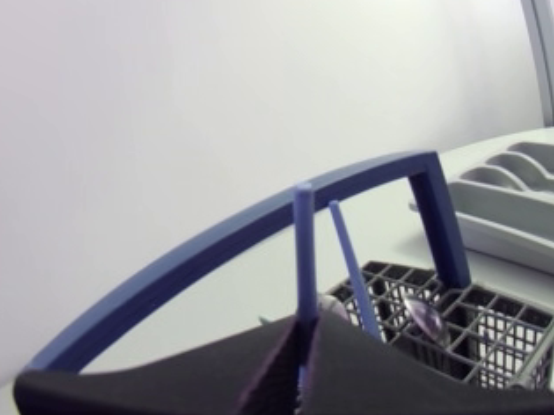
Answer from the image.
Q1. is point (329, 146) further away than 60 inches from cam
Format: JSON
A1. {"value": false}

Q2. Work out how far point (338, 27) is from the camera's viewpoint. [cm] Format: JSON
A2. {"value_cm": 73.0}

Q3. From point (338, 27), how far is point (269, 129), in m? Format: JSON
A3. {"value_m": 0.258}

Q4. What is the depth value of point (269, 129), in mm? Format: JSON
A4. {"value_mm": 697}

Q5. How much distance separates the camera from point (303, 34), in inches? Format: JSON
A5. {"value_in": 27.5}

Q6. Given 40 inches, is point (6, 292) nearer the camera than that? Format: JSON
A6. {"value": true}

